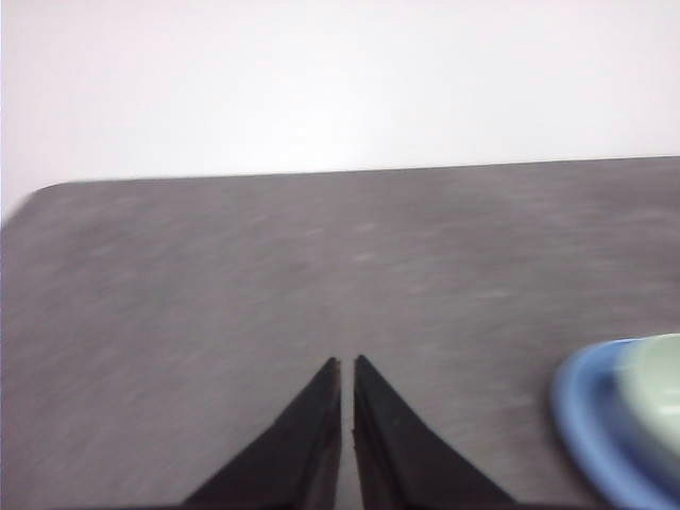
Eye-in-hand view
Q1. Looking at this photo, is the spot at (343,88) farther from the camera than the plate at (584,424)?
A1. yes

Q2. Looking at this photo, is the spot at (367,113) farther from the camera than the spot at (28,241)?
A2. yes

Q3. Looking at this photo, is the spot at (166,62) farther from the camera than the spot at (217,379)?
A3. yes

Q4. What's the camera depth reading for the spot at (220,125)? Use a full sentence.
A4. Looking through the camera, the spot at (220,125) is about 0.684 m away.

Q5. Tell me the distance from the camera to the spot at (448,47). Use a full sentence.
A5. The spot at (448,47) appears at a camera distance of 0.690 m.

